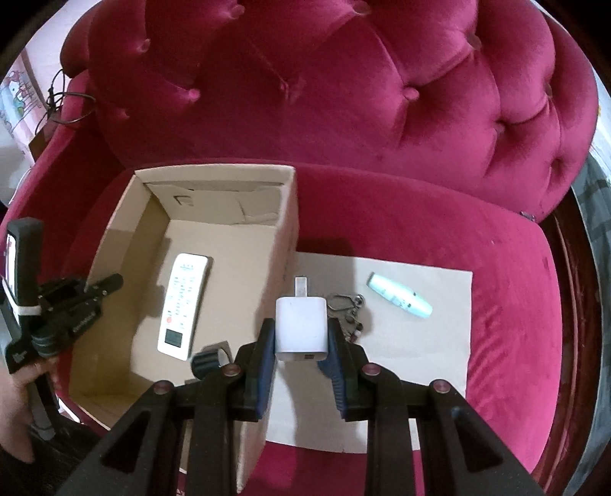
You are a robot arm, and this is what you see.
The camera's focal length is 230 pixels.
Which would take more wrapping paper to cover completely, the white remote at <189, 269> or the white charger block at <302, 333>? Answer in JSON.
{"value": "the white remote"}
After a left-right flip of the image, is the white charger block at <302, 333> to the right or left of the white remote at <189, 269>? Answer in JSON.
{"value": "left"}
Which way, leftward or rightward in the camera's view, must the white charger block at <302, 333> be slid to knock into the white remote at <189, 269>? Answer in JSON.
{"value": "leftward"}
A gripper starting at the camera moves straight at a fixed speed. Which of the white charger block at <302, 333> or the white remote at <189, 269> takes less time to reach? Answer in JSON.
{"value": "the white charger block"}
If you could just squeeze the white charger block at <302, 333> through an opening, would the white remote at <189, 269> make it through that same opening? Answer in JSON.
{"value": "no"}
